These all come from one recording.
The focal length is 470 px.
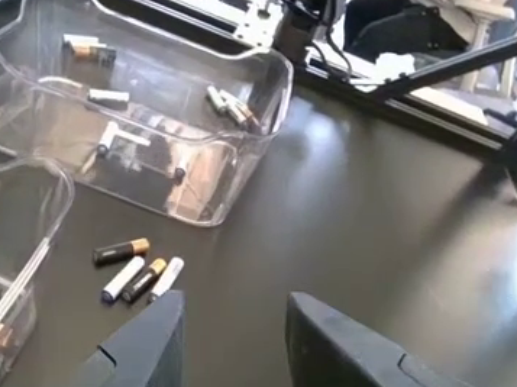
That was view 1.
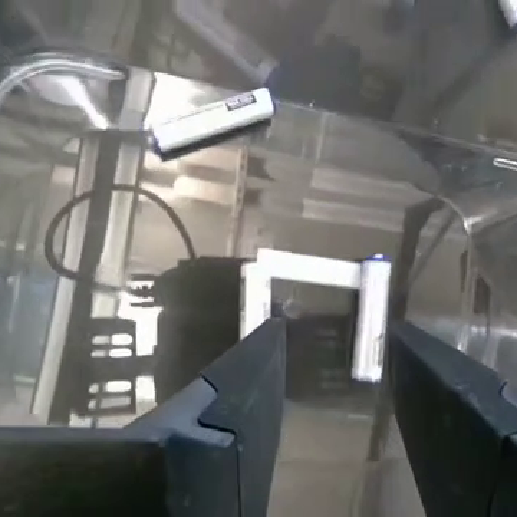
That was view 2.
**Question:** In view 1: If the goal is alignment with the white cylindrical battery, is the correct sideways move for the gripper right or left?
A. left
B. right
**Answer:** A.

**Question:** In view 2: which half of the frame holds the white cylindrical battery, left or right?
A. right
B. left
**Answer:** A.

